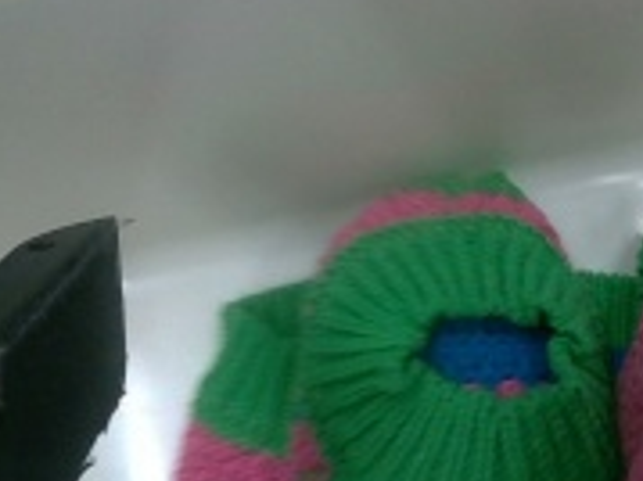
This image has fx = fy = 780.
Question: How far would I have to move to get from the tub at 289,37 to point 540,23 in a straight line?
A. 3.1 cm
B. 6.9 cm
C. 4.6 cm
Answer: C

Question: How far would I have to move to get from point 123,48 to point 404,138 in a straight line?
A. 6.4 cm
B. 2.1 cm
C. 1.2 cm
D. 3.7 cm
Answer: A

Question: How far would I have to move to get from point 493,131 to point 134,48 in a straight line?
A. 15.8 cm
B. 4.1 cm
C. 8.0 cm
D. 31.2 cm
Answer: C

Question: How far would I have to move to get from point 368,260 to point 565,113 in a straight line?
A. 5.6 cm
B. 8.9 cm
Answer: A

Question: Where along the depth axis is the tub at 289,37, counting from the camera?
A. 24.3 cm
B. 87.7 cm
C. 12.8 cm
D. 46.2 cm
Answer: C

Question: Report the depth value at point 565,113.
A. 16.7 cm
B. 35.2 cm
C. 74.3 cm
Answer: A

